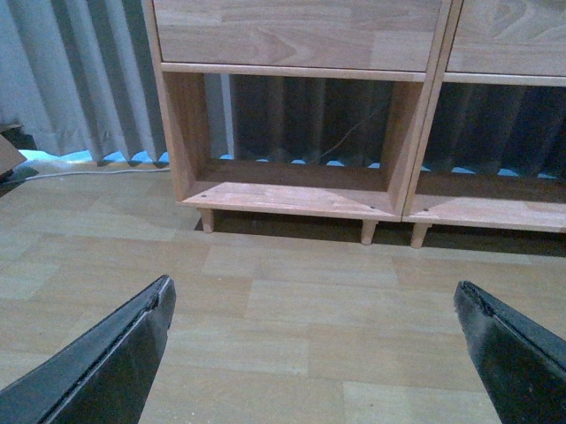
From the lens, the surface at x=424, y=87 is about 738 millimetres away.
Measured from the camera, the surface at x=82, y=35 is 1115 millimetres away.
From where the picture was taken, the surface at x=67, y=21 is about 1096 millimetres away.
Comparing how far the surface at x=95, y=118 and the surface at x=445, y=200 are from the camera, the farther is the surface at x=95, y=118.
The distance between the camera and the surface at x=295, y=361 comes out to 681 millimetres.
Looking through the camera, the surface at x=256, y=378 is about 650 millimetres away.
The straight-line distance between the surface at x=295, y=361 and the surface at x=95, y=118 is 1137 millimetres.
